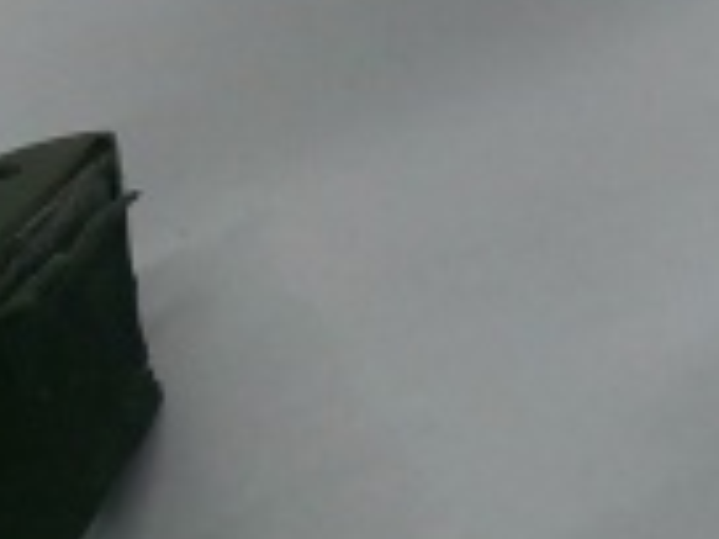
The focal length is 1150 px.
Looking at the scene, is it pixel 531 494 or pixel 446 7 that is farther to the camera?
pixel 446 7

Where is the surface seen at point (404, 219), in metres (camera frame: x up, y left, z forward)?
(0.005, -0.005, 0.110)

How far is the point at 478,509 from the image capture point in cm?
9.8

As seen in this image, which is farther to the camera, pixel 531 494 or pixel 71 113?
pixel 71 113

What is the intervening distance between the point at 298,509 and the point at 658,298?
37 millimetres

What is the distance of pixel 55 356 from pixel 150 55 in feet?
0.161

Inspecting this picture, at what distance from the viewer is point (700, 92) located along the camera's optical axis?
0.112 m

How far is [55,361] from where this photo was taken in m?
0.079

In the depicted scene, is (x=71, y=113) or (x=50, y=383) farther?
(x=71, y=113)

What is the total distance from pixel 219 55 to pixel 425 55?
2.1 centimetres

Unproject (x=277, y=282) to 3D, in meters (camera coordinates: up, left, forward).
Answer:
(-0.001, 0.007, 0.108)

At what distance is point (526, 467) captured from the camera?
0.099 meters

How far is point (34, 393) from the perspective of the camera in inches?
3.03

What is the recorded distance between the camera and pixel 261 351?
0.348ft

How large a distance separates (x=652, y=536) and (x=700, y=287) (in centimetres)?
2.3

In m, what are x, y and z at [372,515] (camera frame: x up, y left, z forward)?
(-0.021, -0.001, 0.099)

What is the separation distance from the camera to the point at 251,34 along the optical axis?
12.0 cm

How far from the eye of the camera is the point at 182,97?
0.385 feet

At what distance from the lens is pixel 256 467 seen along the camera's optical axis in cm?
10.2

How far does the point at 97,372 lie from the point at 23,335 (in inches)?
0.41
